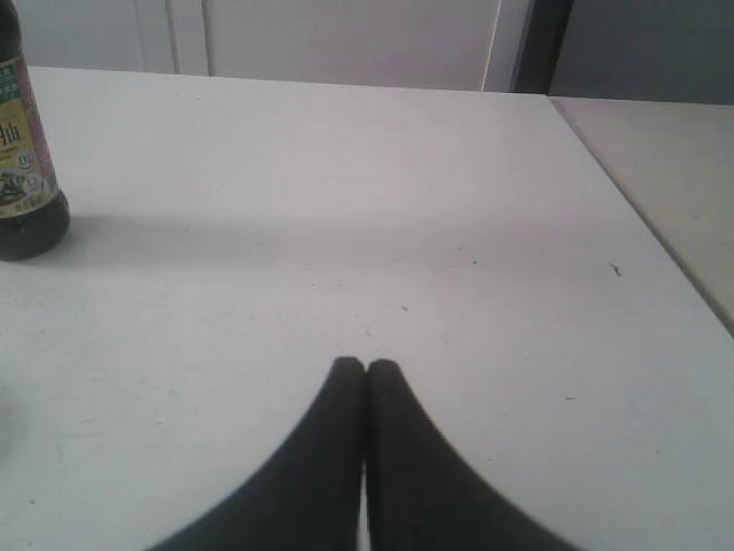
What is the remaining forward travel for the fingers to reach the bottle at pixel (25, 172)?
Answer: Looks like 25.4 centimetres.
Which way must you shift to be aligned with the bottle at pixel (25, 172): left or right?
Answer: The bottle at pixel (25, 172)? left.
